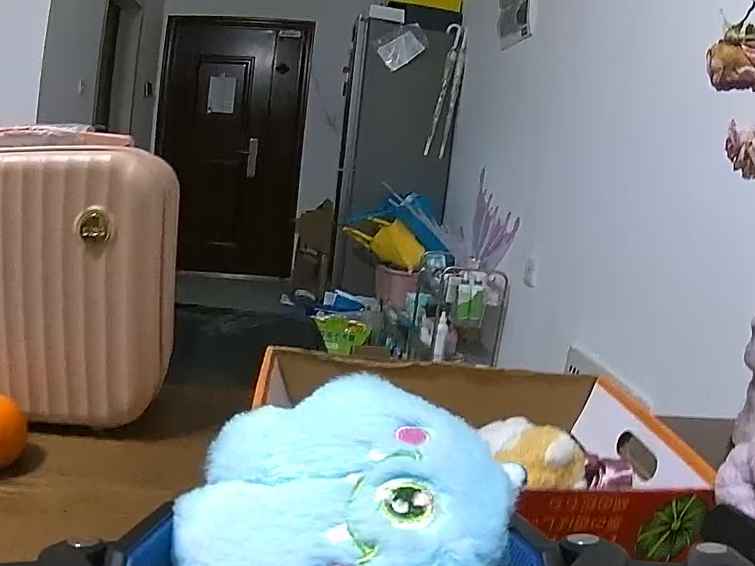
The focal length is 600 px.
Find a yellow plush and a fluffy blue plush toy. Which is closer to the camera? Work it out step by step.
Yellow plush: pixel (538, 453), depth ~ 37.5 cm
Fluffy blue plush toy: pixel (339, 520), depth ~ 11.8 cm
Compare the depths: 11.8 < 37.5
Answer: fluffy blue plush toy
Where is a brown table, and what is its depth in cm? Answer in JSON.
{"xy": [62, 496], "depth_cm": 38.9}
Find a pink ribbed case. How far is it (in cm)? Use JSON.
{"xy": [14, 282], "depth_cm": 42.2}
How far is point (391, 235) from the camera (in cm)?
265.1
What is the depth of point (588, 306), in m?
1.499
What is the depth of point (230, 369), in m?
1.268
